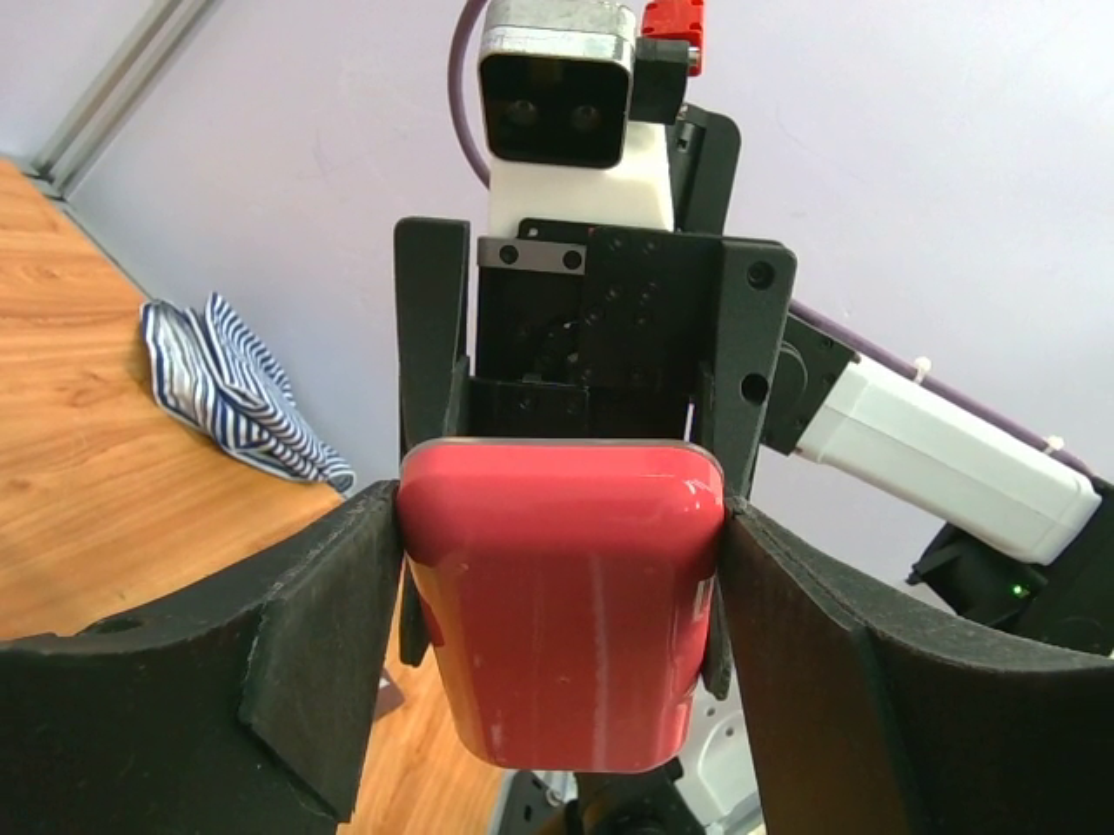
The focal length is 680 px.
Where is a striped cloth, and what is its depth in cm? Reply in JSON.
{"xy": [218, 381], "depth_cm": 57.1}
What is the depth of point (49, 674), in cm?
4.5
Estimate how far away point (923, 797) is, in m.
0.063
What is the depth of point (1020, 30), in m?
0.614
